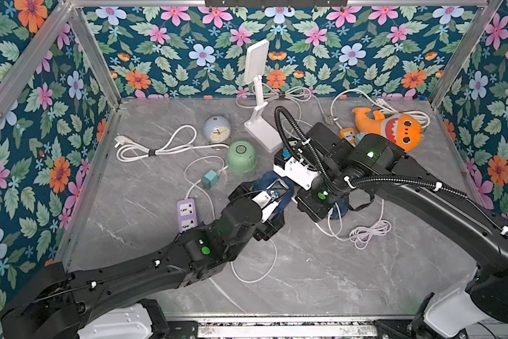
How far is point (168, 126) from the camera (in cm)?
115.5
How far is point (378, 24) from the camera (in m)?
1.036
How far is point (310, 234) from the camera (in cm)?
91.3
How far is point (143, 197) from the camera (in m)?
0.980
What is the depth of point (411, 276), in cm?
84.3
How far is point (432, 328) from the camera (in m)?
0.634
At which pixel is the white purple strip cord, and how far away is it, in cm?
(183, 137), 111.5 cm
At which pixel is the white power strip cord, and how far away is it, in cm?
(383, 105), 118.3 cm
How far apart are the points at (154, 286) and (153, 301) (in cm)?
22.0
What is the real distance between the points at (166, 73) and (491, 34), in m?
1.025
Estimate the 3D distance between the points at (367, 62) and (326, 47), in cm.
15.4
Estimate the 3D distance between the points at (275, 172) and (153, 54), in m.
0.663
